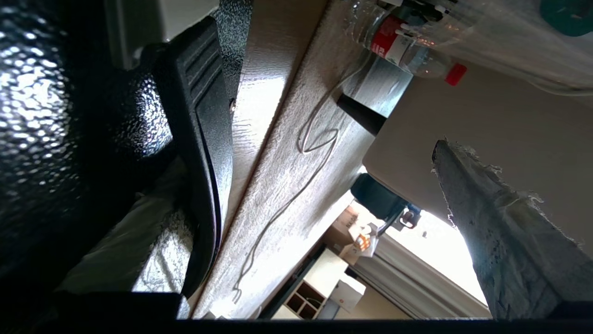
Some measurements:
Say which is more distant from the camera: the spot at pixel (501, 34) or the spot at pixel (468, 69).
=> the spot at pixel (468, 69)
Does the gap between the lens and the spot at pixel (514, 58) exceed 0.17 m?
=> yep
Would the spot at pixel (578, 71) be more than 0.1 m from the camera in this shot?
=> yep
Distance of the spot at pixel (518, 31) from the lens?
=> approximately 0.314 m
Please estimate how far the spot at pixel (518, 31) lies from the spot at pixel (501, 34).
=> approximately 0.015 m
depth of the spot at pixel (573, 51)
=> approximately 0.311 m
